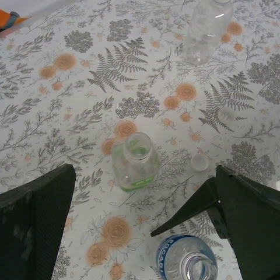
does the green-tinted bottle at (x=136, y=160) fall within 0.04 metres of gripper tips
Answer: no
